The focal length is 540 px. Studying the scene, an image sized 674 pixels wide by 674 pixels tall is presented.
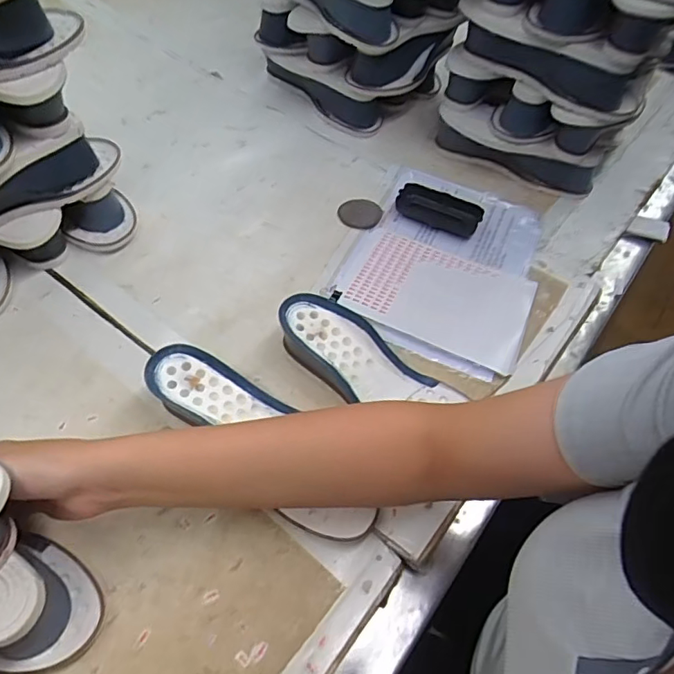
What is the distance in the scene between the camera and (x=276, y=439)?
15.00 inches

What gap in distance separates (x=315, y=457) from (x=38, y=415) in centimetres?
29.4

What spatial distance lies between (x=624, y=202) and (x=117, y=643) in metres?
0.81

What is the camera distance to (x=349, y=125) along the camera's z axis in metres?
0.84

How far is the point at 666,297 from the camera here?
1931 millimetres

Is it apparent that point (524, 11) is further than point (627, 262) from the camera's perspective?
No

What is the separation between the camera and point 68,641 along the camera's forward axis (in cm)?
39.0

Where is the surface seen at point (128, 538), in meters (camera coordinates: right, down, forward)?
(-0.173, 0.167, 0.446)

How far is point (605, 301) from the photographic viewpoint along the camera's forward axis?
68.4 cm

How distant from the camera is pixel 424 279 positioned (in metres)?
0.64

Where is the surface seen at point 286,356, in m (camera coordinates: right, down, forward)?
(-0.053, 0.021, 0.563)

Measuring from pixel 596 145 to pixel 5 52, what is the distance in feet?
2.22

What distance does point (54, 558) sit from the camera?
424mm

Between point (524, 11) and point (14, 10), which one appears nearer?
point (14, 10)

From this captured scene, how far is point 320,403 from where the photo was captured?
53.8 centimetres

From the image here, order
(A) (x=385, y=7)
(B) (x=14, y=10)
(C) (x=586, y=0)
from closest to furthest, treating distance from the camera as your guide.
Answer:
(B) (x=14, y=10)
(C) (x=586, y=0)
(A) (x=385, y=7)

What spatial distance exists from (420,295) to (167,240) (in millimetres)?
310

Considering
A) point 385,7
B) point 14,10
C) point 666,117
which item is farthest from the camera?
point 666,117

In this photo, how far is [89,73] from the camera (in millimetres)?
858

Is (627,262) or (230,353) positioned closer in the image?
(230,353)

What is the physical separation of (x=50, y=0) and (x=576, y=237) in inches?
40.31

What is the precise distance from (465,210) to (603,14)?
25.7 centimetres

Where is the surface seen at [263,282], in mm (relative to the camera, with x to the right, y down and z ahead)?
(-85, -63, 628)
